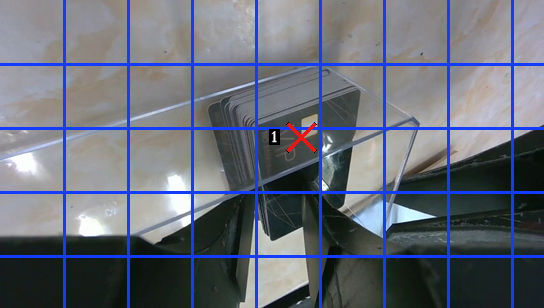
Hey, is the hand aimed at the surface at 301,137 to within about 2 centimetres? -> No
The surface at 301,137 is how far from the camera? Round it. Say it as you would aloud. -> Thirteen centimetres
